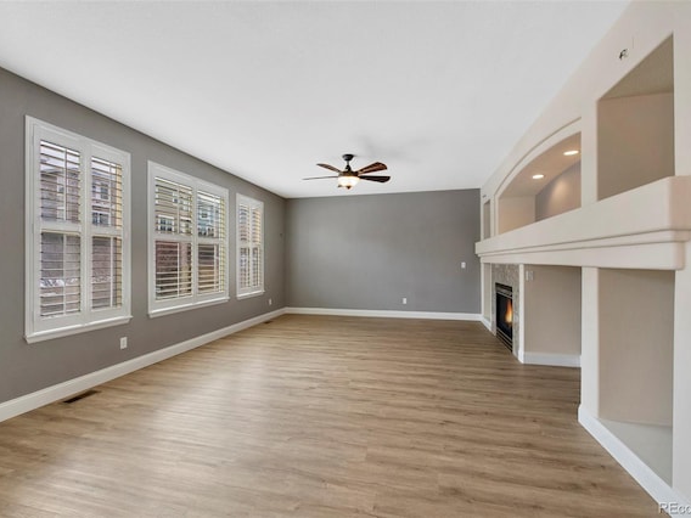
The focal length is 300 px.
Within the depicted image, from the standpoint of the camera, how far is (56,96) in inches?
116

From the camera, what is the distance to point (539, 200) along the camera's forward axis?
523 centimetres

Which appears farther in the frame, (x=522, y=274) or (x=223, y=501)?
(x=522, y=274)

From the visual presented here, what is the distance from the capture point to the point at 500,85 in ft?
8.83

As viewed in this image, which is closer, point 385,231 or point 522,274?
point 522,274

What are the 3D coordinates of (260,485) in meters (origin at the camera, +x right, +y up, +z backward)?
(-0.52, -1.39, -1.83)

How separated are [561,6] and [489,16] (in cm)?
42

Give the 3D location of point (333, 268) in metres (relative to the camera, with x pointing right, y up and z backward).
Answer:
(-0.29, -0.24, -7.65)

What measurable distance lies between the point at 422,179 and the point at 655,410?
189 inches

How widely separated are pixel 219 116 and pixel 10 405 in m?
3.30

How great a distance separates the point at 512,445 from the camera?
2.18 meters

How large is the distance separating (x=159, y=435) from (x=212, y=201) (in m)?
3.79

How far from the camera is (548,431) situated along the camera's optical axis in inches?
93.3

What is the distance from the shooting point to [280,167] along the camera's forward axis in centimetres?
517

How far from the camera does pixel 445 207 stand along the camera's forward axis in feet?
23.0

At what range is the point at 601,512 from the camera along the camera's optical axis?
159cm

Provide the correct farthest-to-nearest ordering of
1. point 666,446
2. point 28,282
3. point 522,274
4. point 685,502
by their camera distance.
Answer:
point 522,274, point 28,282, point 666,446, point 685,502

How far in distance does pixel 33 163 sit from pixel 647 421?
550 cm

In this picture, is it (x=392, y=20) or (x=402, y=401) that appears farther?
(x=402, y=401)

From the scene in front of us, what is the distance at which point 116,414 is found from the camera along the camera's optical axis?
2686 millimetres

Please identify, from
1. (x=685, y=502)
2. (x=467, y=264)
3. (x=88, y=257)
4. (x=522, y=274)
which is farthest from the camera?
(x=467, y=264)

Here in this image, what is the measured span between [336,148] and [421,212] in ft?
11.6

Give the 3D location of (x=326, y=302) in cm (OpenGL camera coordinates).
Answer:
(-48, -112, -768)
